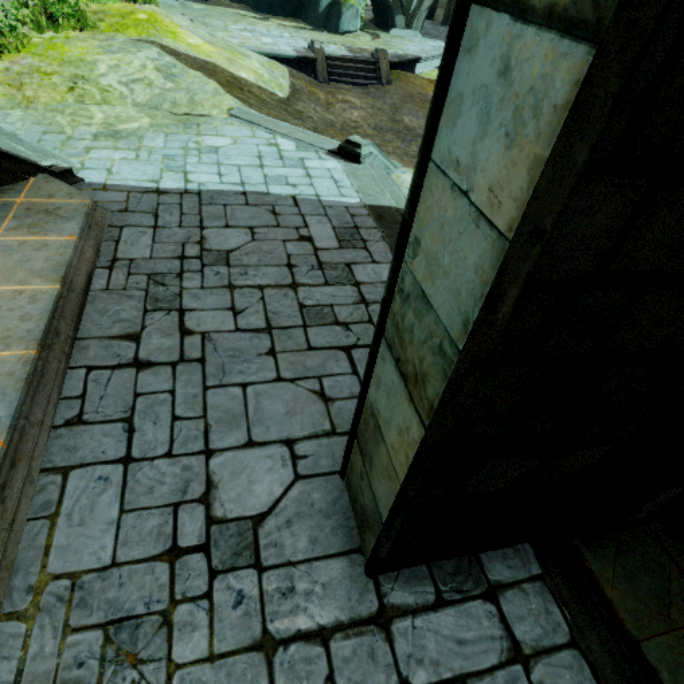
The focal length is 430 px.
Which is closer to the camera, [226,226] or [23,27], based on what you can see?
[226,226]

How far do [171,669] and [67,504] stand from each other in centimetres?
160

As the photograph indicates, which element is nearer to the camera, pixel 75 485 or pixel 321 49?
pixel 75 485

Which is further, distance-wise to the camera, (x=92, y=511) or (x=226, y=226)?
(x=226, y=226)

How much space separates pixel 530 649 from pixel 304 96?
18.1 m

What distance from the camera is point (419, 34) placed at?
2741 centimetres

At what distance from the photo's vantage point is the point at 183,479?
12.7ft

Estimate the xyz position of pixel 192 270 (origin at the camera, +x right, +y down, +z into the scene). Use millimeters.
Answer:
(-2156, -1022, 6244)

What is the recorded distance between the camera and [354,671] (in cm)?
299

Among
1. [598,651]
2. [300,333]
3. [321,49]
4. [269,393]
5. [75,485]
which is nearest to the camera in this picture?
[598,651]

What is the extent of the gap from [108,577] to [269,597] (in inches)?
48.7

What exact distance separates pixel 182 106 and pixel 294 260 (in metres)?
7.34

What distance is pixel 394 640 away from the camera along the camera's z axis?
3159 mm

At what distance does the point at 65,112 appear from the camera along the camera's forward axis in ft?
33.0

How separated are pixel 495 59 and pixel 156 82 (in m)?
12.8

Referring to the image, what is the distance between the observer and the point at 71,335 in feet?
16.3

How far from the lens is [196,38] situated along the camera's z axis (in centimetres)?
1578

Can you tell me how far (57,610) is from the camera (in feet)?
9.91

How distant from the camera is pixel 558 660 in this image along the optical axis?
3.21 metres

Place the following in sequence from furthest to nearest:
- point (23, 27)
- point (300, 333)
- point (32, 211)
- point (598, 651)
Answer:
point (23, 27)
point (32, 211)
point (300, 333)
point (598, 651)

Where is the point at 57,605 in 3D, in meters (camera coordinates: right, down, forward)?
(-2.05, 1.90, 3.04)

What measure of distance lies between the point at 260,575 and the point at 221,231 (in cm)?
545

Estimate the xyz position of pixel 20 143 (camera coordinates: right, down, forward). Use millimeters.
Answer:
(-6183, -3817, 8401)
